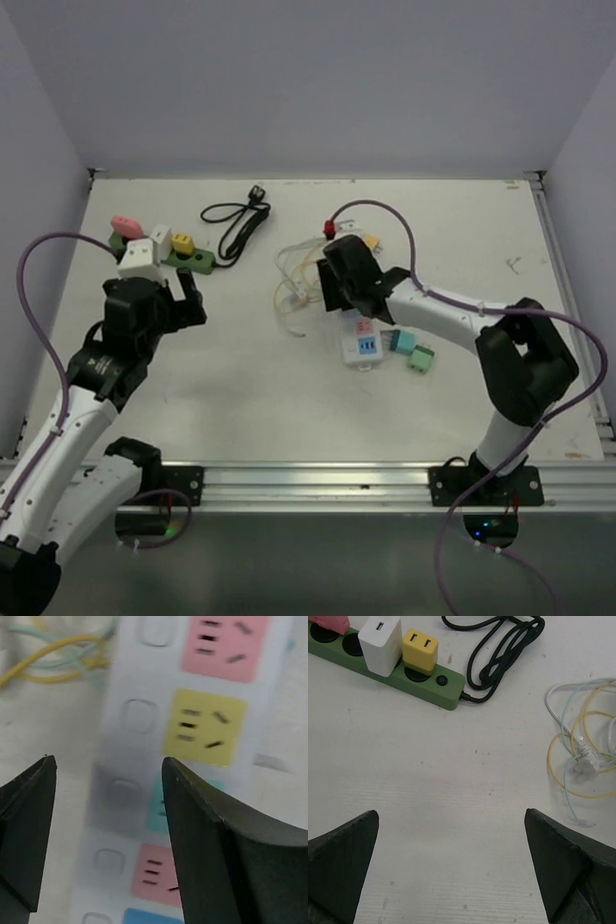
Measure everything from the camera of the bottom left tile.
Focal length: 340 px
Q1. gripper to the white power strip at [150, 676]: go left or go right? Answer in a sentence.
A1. In the photo, the white power strip at [150, 676] is found to the right of the gripper.

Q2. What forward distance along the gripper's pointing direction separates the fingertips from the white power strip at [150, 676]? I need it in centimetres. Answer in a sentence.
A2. To be level with the white power strip at [150, 676], the gripper must still advance 3.6 centimetres.

